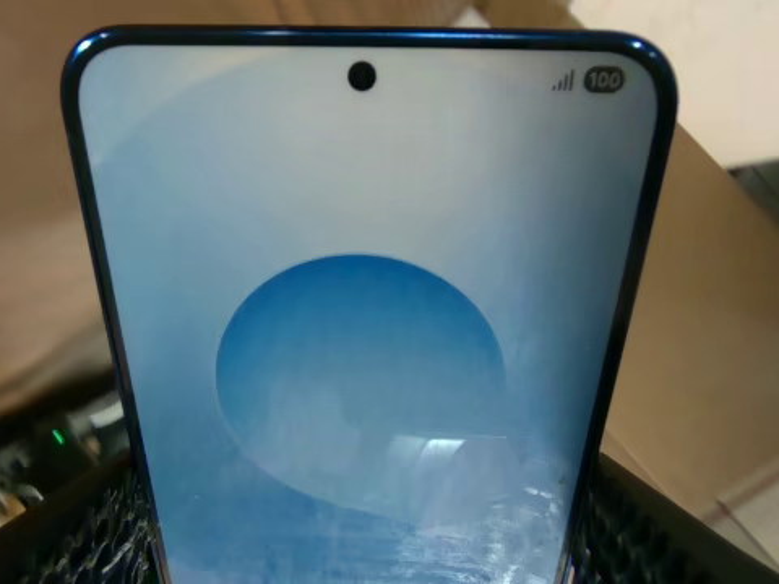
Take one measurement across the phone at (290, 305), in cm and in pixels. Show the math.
Physical size ≈ 8.0 cm
Endpoints: (103, 303), (630, 309)
Size in the image = √((630 - 103)² + (309 - 303)²) = 527 px
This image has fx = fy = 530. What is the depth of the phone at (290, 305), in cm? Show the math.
Distance = focal length · physical size / size in the image = 530 · 8.0 / 527 = 8.0 cm
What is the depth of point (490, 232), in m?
0.076
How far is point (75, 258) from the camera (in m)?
0.313
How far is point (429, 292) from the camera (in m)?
0.079
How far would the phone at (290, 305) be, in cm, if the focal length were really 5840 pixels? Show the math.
Distance = focal length · physical size / size in the image = 5840 · 8.0 / 527 = 88.7 cm
